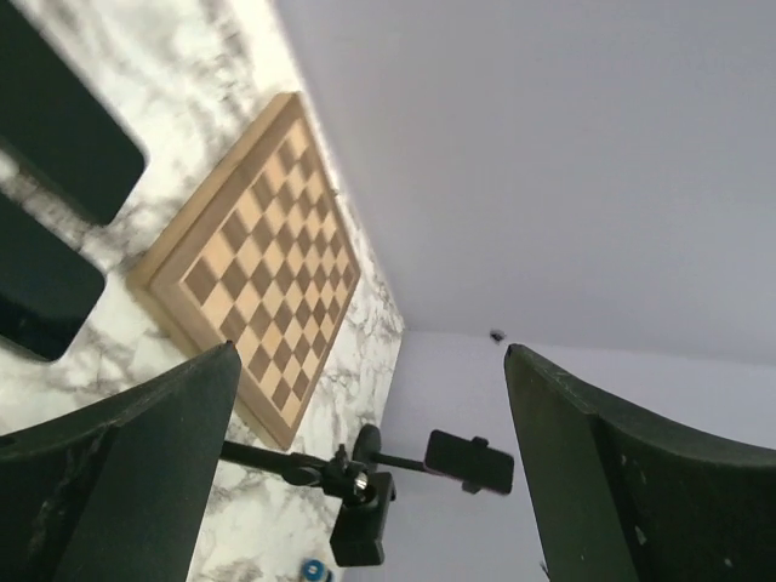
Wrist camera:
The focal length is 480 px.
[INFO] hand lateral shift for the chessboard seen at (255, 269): 12 centimeters left
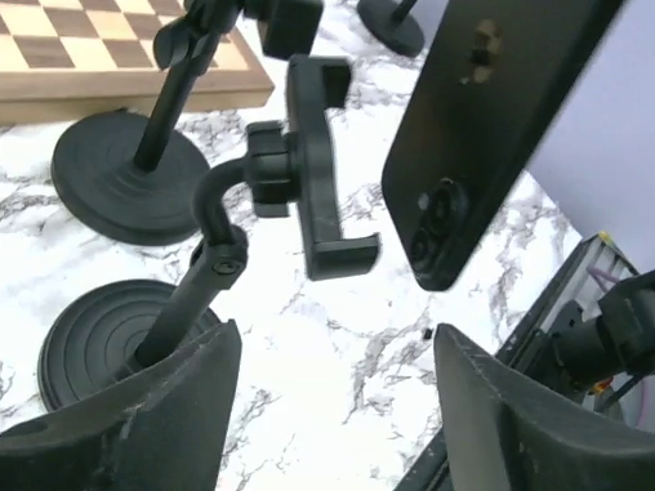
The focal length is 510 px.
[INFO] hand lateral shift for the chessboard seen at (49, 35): 22 centimeters left
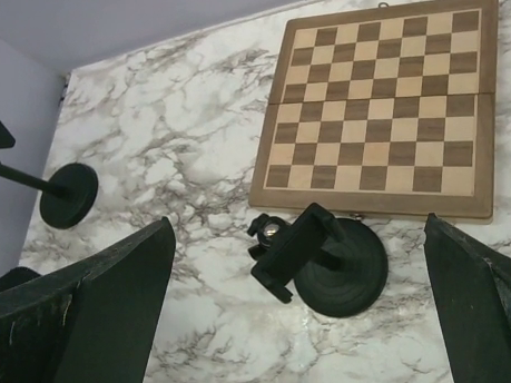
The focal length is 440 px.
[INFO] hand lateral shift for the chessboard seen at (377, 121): 8 centimeters right
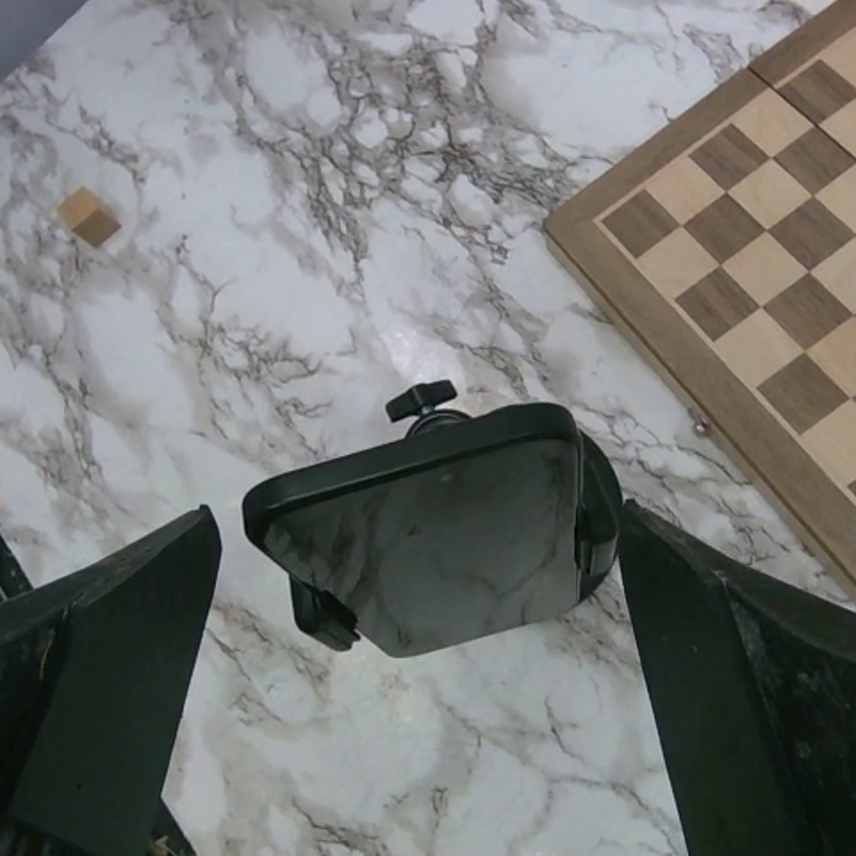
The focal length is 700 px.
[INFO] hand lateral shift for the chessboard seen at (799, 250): 19 centimeters right
